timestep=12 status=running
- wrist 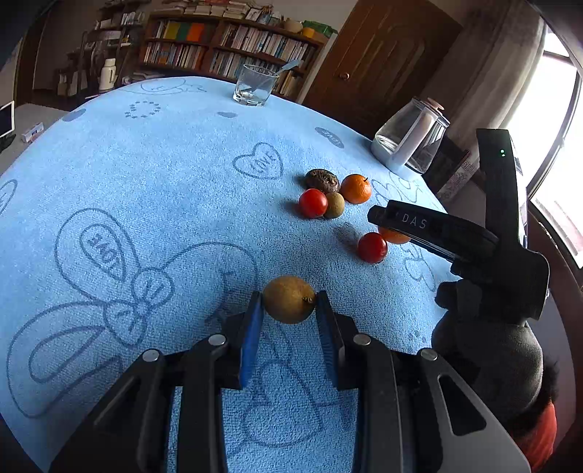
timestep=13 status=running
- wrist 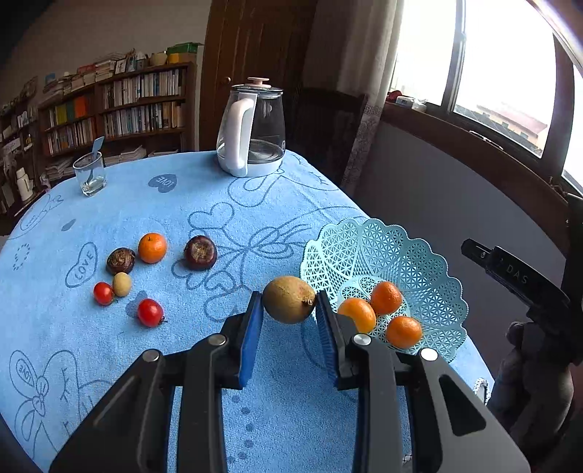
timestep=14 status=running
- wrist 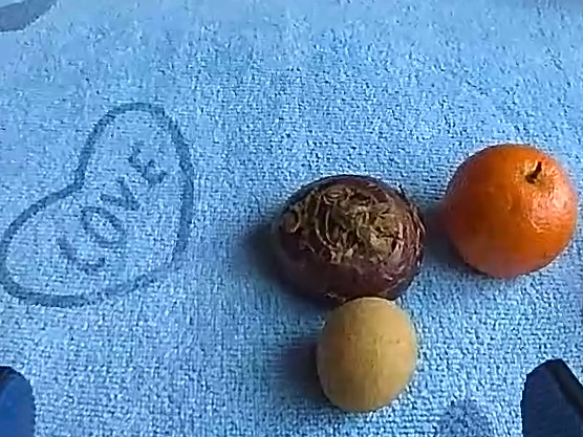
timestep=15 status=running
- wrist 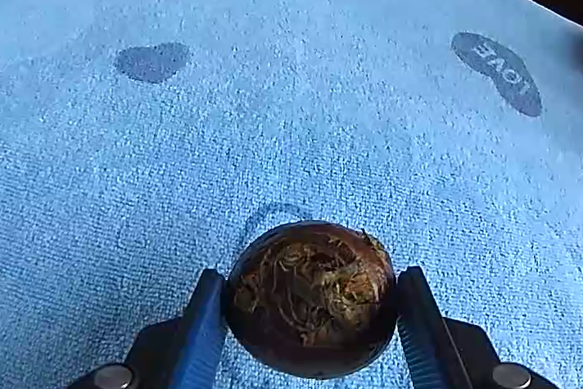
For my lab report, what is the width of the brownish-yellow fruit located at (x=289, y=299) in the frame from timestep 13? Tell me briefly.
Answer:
Around 1.1 inches across.
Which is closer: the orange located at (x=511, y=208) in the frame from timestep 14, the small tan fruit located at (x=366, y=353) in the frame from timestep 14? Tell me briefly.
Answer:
The small tan fruit is nearer the lens.
